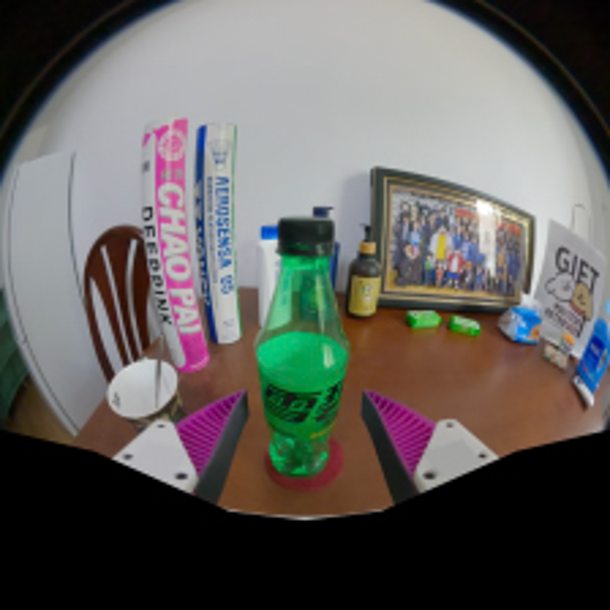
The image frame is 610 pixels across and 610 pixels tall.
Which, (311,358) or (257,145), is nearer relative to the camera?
(311,358)

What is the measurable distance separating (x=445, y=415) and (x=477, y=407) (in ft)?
0.231

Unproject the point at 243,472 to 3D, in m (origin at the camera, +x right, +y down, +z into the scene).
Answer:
(-0.069, 0.189, 0.211)

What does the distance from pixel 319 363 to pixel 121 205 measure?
877mm

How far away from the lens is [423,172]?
52.3 centimetres

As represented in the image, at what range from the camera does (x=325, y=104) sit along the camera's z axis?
18.09 inches

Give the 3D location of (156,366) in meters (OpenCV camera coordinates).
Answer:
(-0.178, 0.074, 0.237)

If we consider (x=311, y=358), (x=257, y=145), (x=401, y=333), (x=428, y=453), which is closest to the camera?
(x=428, y=453)

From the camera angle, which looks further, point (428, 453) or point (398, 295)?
point (398, 295)

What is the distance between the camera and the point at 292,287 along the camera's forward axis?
0.417ft

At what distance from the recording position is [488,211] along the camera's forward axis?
49.4 cm

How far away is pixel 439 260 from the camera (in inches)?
21.75

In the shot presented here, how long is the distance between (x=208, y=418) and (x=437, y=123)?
797mm

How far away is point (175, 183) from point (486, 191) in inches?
31.69

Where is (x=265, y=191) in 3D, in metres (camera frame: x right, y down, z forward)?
(-0.106, -0.297, 0.576)

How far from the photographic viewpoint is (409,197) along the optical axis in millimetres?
518

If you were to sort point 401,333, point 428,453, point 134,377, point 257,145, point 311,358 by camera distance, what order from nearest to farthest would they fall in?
point 428,453
point 311,358
point 134,377
point 401,333
point 257,145

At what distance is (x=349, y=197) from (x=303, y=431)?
571 mm

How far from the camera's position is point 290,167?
546mm

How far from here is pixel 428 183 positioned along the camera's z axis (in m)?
0.487

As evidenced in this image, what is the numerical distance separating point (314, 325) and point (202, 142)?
0.340 metres

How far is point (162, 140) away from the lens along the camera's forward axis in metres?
0.201

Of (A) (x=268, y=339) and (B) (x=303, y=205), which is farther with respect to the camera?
(B) (x=303, y=205)
